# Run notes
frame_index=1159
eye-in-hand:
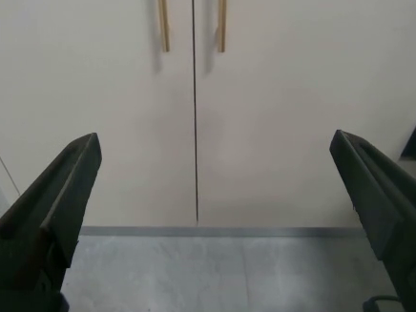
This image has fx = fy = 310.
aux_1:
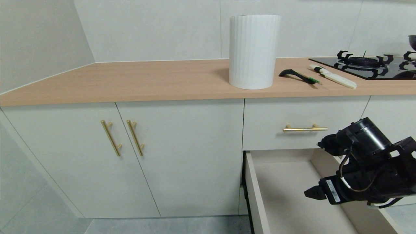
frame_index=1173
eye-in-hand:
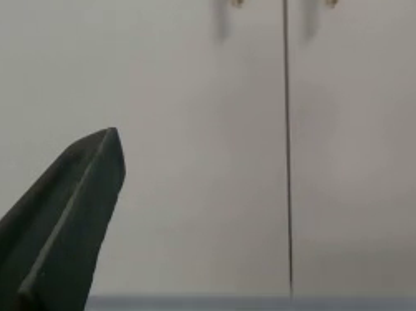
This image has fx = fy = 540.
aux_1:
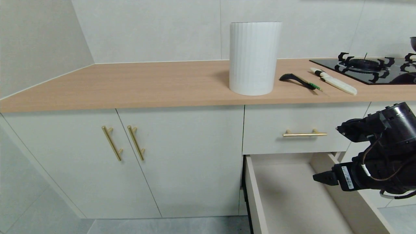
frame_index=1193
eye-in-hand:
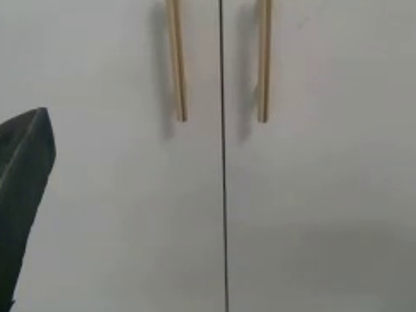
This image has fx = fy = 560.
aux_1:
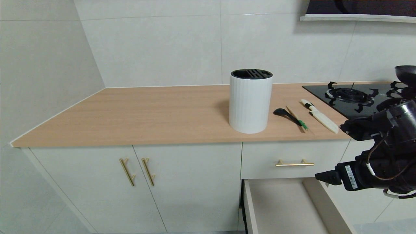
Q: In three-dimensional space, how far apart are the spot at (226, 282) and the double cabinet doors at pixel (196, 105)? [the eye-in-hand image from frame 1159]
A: 45.9 centimetres
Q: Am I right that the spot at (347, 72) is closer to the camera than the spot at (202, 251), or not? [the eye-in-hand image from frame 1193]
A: yes
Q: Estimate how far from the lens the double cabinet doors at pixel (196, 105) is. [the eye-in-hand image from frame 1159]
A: 53.1 centimetres
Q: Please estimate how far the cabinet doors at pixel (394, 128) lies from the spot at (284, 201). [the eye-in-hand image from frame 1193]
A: 15.6 centimetres
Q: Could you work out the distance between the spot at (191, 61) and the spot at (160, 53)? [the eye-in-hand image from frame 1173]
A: 3.1 centimetres
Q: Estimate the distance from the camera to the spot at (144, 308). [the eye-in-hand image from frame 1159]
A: 69.7 centimetres
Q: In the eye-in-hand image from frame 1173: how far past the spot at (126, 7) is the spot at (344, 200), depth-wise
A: 12.1 centimetres
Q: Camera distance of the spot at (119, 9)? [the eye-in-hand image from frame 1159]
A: 42.4 centimetres
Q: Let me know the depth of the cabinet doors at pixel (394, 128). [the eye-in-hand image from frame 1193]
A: 58.1 centimetres
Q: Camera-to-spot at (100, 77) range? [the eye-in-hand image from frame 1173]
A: 55.0 centimetres
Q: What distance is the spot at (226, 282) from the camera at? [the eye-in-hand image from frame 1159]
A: 75.1 centimetres
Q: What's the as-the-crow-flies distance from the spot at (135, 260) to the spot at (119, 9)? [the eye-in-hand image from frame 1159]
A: 59.9 centimetres
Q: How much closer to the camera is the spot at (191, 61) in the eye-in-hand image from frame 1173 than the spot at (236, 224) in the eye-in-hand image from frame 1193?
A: 15.7 centimetres
